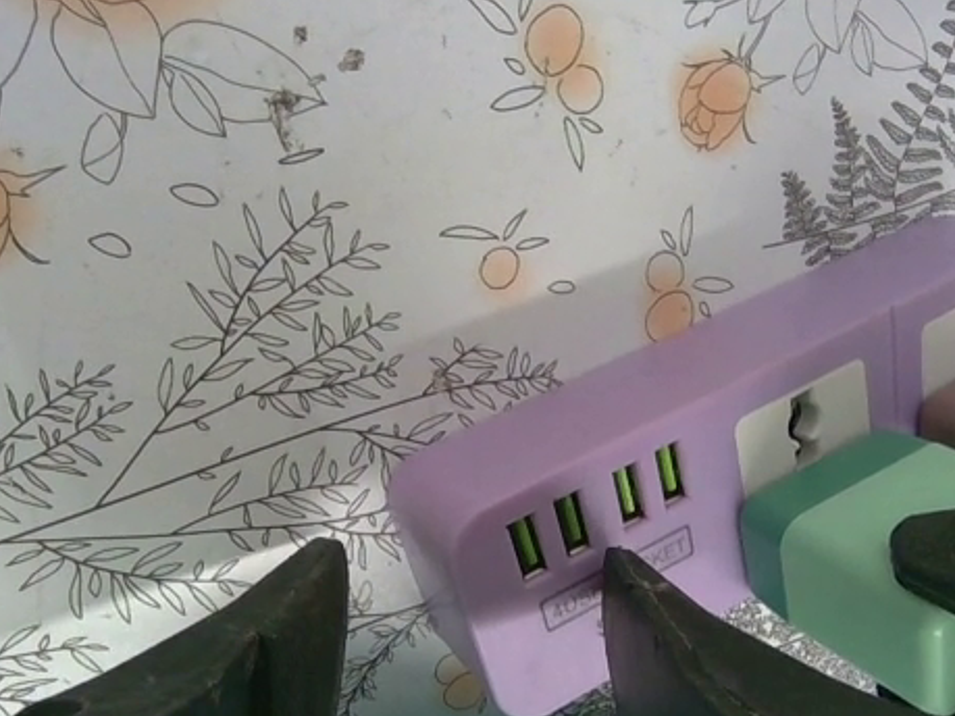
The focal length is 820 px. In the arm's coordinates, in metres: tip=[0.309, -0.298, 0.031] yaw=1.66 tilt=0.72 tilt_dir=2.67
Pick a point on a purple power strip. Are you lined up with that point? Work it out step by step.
Purple power strip: at (862, 309)
Spot straight below the gripper: (471, 560)
Offset right in the image ≈ 0.080 m
Offset up in the image ≈ 0.042 m
Image right, in the arm's axes = (cos(yaw), sin(yaw)) = (cos(1.66), sin(1.66)) = (-0.089, 0.996)
Image up, in the arm's axes = (-sin(yaw), cos(yaw)) = (-0.996, -0.089)
Move = offset right × image right + offset up × image up = 0.080 × (-0.089, 0.996) + 0.042 × (-0.996, -0.089) = (-0.049, 0.076) m
Goal = tip + move = (0.309, -0.298) + (-0.049, 0.076) = (0.260, -0.222) m
Length of the move = √((-0.049)² + 0.076²) = 0.090 m
Lined up (within 0.02 m)? 0.090 ≥ 0.02, so no
